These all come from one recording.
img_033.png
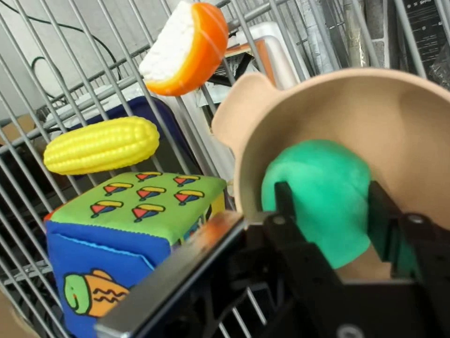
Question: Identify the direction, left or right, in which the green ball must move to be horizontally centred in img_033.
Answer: Left.

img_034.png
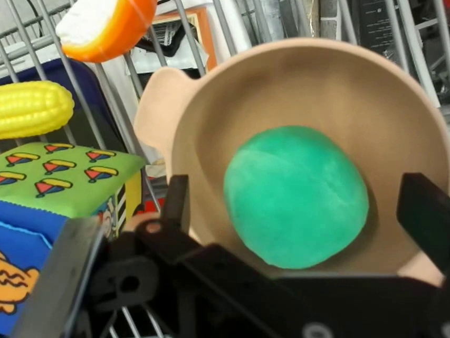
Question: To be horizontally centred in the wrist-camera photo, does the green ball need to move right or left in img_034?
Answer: Left.

